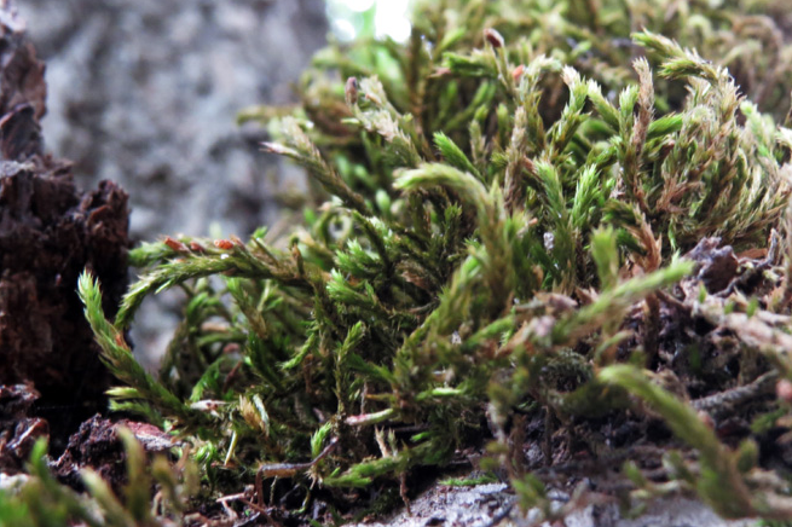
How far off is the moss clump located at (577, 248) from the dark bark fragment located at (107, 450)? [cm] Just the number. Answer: 4.3
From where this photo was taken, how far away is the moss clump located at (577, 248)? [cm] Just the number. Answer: 6.8
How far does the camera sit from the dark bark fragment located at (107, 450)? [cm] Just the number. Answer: 6.9
